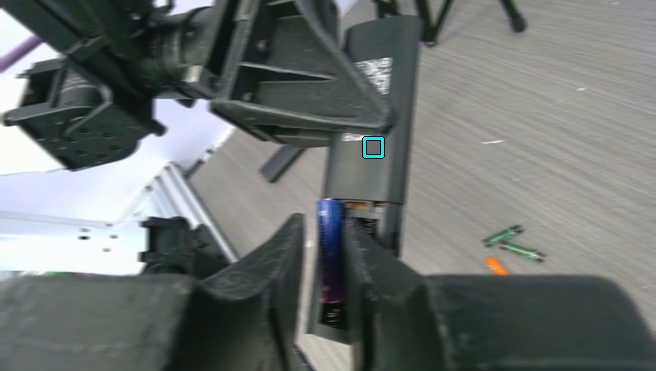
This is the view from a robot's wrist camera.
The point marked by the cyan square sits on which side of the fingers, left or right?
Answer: right
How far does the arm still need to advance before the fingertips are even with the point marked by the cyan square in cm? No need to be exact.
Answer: 2
